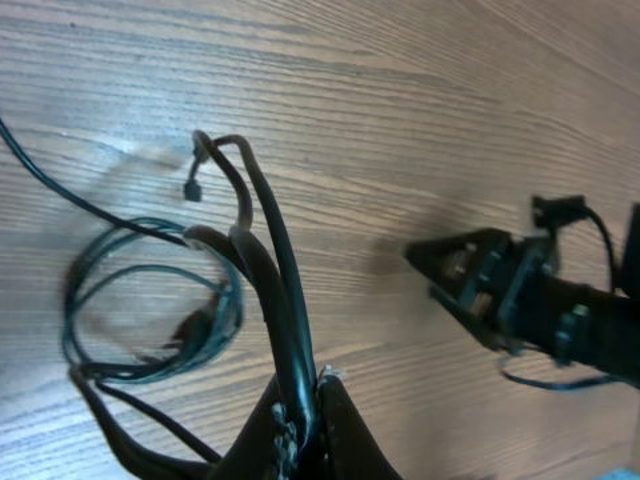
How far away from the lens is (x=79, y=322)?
0.304 m

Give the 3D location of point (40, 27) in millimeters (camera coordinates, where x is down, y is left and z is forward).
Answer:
(-137, 180, 274)

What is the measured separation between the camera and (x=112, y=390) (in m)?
0.321

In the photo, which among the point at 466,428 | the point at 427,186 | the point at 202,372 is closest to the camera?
the point at 202,372

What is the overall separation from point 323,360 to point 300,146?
0.203m

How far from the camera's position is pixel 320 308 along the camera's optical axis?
409 millimetres

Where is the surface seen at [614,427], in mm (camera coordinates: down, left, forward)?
(327, -513, 754)

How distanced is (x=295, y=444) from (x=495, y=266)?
0.298 metres

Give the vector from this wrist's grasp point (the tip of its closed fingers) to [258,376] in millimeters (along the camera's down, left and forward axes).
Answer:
(87, 53, 288)

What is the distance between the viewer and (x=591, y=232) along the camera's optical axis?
645 mm

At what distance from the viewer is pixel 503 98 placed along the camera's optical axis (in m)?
0.512

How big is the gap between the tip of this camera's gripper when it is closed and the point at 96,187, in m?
0.267

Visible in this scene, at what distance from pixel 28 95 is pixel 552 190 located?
1.928ft

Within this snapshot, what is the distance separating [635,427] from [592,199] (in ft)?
1.552

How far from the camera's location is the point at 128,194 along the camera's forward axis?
313mm

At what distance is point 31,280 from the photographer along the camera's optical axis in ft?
0.941

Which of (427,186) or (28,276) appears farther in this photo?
(427,186)

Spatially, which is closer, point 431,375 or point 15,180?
point 15,180

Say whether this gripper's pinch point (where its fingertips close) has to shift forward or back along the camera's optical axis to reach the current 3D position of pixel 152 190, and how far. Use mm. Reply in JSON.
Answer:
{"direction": "forward", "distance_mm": 226}

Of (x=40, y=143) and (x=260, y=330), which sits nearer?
(x=40, y=143)

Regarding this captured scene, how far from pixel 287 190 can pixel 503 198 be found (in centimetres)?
29.5

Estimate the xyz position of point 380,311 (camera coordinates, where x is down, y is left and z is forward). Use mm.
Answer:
(74, -63, 449)

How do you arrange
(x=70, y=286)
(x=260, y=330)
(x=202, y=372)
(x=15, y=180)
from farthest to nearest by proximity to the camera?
(x=260, y=330), (x=202, y=372), (x=70, y=286), (x=15, y=180)

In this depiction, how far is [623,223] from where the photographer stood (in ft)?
2.271

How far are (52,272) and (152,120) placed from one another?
12.7 cm

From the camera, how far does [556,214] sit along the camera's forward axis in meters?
0.364

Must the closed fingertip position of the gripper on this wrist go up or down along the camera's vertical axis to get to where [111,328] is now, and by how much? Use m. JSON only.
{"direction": "down", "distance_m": 0.032}
